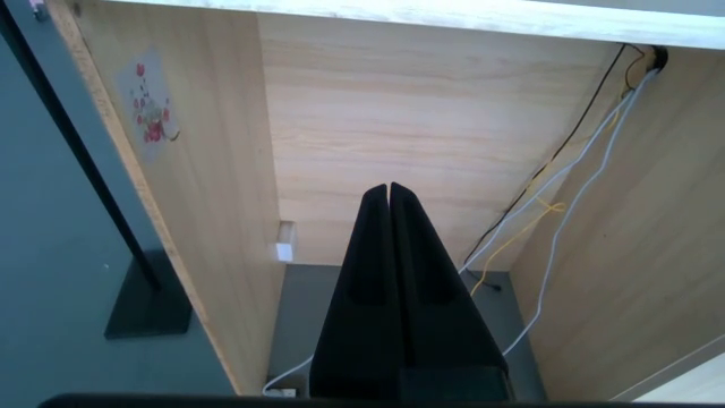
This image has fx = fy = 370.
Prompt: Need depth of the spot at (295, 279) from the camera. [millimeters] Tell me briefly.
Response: Looks like 1126 mm.

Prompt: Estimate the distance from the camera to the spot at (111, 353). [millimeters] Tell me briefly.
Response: Looks like 917 mm.

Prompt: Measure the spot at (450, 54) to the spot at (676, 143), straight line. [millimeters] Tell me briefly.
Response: roughly 416 mm

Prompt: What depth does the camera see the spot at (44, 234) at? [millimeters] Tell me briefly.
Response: Approximately 1085 mm.

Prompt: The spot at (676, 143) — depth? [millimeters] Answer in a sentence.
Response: It's 653 mm away.

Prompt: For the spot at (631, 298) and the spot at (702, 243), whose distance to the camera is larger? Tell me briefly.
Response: The spot at (631, 298), I'd say.

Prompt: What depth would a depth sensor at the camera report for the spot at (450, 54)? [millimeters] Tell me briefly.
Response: Somewhere near 715 mm.

